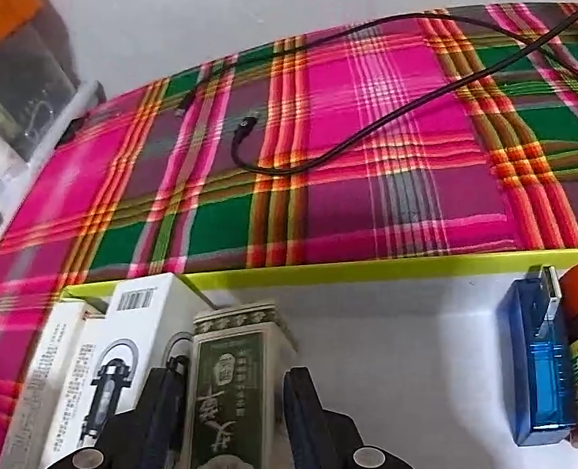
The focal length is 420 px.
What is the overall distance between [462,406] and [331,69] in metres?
0.251

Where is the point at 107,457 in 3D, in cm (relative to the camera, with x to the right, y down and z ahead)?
(-3.7, 4.6, 7.1)

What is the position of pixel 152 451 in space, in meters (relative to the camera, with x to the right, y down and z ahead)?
(-0.029, 0.048, 0.079)

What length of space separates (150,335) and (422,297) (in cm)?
9.6

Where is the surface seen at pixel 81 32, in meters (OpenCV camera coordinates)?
(-0.283, -0.298, 0.489)

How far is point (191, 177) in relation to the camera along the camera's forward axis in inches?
10.42

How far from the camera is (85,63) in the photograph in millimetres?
528

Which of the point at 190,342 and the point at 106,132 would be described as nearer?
the point at 190,342

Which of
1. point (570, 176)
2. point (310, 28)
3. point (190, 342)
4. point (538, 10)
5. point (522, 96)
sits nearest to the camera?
point (190, 342)

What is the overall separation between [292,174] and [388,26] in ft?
0.628

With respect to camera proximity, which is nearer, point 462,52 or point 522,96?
point 522,96

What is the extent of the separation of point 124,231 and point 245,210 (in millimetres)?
89

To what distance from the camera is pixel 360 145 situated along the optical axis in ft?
0.744

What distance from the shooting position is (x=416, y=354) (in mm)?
143

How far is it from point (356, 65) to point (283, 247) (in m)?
0.169

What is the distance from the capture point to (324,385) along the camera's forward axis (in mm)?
147

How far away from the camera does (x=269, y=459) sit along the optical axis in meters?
0.098

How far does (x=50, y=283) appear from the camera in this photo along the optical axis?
0.810ft

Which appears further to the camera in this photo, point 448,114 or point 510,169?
point 448,114

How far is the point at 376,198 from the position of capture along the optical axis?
20.1cm

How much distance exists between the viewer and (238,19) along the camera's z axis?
487mm

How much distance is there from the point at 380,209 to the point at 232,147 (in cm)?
11.8

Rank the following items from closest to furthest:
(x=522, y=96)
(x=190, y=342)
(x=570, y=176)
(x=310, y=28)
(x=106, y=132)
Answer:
(x=190, y=342) → (x=570, y=176) → (x=522, y=96) → (x=106, y=132) → (x=310, y=28)
